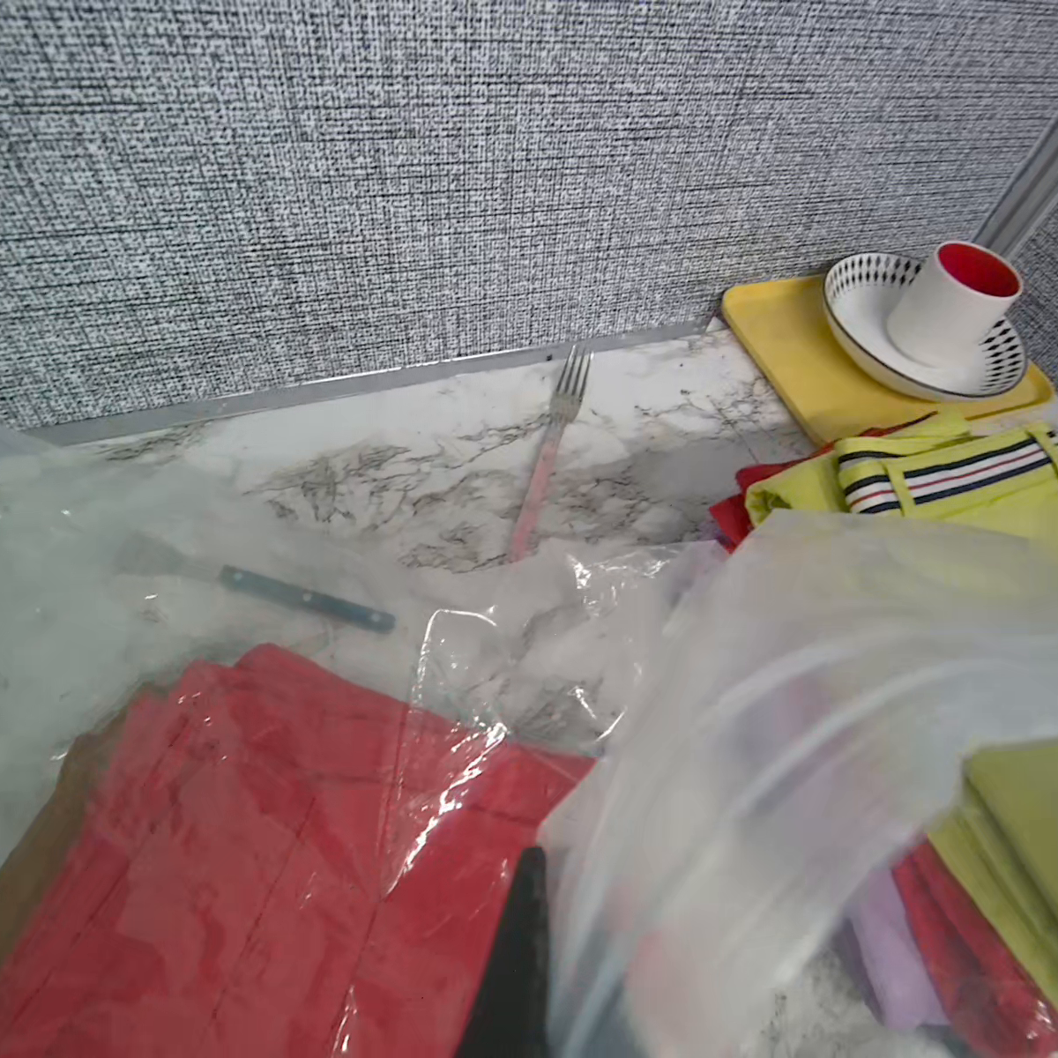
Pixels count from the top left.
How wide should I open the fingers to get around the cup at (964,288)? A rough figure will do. 8 centimetres
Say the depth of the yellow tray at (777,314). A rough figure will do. 60 centimetres
